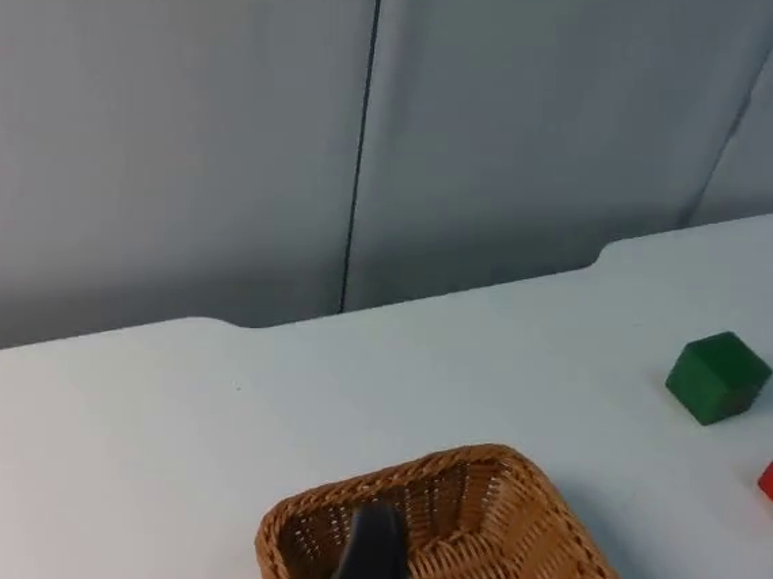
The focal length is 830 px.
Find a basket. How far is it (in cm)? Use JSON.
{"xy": [503, 560], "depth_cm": 56.5}
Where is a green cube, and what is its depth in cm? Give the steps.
Position in the image: (716, 377)
Edges: (688, 409), (745, 346)
Span in pixels = √((745 - 688)² + (409 - 346)²) = 85 px
Physical span ≈ 6.8 cm
Distance = focal length × physical span / span in pixels = 830 × 6.8 / 85 = 66.4 cm
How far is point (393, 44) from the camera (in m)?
0.646
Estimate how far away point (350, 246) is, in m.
0.787
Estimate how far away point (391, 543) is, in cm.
9.9
